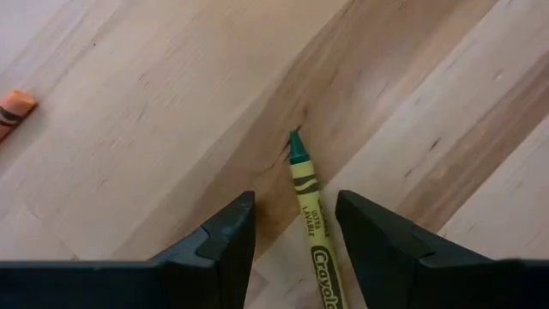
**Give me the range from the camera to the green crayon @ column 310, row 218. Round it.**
4 in

